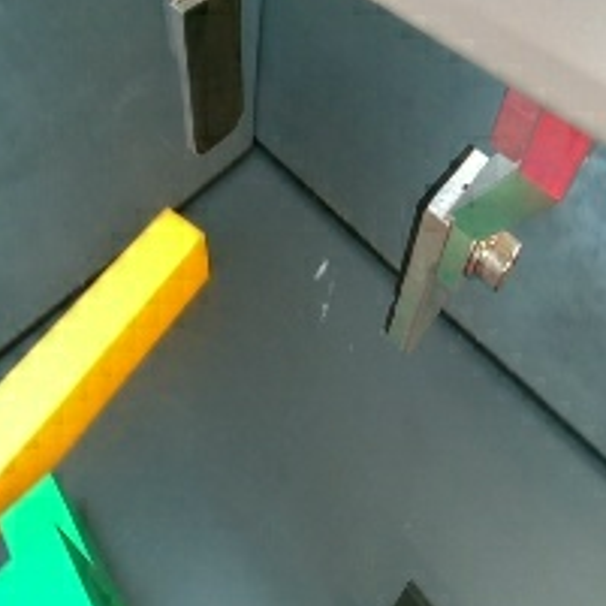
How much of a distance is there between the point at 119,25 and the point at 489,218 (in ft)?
0.811

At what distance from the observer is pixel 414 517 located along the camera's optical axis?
292 millimetres

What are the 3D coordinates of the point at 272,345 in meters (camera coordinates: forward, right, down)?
(0.343, -0.022, 0.023)

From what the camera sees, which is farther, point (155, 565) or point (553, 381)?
point (553, 381)

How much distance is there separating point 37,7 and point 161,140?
0.385 feet

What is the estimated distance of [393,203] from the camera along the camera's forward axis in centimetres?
36.2

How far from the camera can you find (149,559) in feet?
0.883

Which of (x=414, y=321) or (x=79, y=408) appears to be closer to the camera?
(x=414, y=321)

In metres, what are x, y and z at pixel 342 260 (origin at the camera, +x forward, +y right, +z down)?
(0.384, 0.031, -0.025)

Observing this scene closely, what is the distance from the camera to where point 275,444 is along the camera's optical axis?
0.308m

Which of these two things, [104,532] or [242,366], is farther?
[242,366]

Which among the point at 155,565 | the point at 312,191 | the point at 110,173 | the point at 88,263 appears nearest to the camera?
the point at 155,565

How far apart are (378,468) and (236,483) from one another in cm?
9.1

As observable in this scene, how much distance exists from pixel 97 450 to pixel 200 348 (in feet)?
0.282

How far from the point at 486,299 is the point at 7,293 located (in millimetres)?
331

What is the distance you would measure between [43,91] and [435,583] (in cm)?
30.5

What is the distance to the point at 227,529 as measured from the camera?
280 millimetres

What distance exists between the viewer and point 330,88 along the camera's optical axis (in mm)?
358

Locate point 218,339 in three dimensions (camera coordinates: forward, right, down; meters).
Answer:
(0.343, -0.062, 0.020)

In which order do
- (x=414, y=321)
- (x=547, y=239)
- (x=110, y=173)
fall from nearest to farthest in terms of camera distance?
(x=414, y=321), (x=547, y=239), (x=110, y=173)

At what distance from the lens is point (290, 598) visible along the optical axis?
0.265 m

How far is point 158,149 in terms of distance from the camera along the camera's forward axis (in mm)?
343

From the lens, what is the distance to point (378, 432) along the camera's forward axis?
1.041ft
